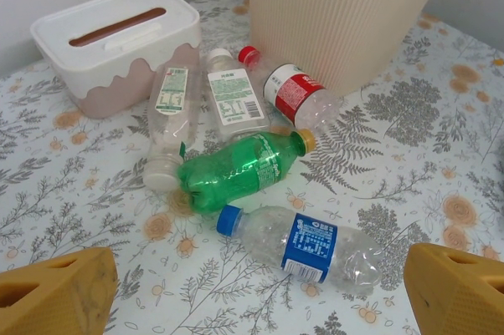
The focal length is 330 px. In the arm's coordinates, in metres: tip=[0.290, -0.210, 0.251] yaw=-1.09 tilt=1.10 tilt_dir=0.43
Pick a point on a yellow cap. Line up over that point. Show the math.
Yellow cap: at (310, 143)
Spot straight below the gripper: below the image
Offset right in the image ≈ 0.079 m
Offset up in the image ≈ 0.203 m
Image right, in the arm's axes = (cos(yaw), sin(yaw)) = (cos(-1.09), sin(-1.09)) = (0.462, -0.887)
Image up, in the arm's axes = (-sin(yaw), cos(yaw)) = (0.887, 0.462)
Move = offset right * image right + offset up * image up = 0.079 * (0.462, -0.887) + 0.203 * (0.887, 0.462) = (0.217, 0.024) m
New position = tip + move = (0.290, -0.210) + (0.217, 0.024) = (0.507, -0.186) m
Distance to move = sqrt(0.217^2 + 0.024^2) = 0.218 m
Lined up to begin with (within 0.02 m)? 0.218 >= 0.02, so no
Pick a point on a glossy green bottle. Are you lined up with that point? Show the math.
Glossy green bottle: at (250, 164)
Spot straight below the gripper: below the image
Offset right in the image ≈ 0.008 m
Offset up in the image ≈ 0.160 m
Image right, in the arm's axes = (cos(yaw), sin(yaw)) = (cos(-1.09), sin(-1.09)) = (0.462, -0.887)
Image up, in the arm's axes = (-sin(yaw), cos(yaw)) = (0.887, 0.462)
Move = offset right * image right + offset up * image up = 0.008 * (0.462, -0.887) + 0.160 * (0.887, 0.462) = (0.146, 0.067) m
New position = tip + move = (0.290, -0.210) + (0.146, 0.067) = (0.436, -0.143) m
Distance to move = sqrt(0.146^2 + 0.067^2) = 0.161 m
Lined up (within 0.02 m)? 0.161 >= 0.02, so no
